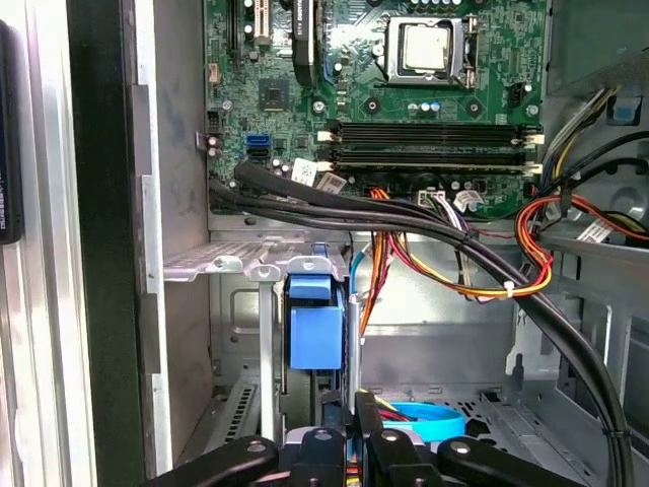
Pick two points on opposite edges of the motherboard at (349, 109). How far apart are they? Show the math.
Real size ≈ 24.2 cm
Edges: (207, 109), (539, 109)
Size in pixels = 539 - 207 = 332 px
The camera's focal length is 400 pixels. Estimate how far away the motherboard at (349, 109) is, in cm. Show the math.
Distance from the camera = focal length × real size / size in pixels = 400 × 24.2 / 332 = 29.2 cm
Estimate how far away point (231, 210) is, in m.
0.29
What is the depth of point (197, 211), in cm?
27.7
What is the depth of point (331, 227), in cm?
22.7
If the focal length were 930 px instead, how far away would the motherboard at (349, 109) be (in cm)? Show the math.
Distance from the camera = focal length × real size / size in pixels = 930 × 24.2 / 332 = 67.8 cm
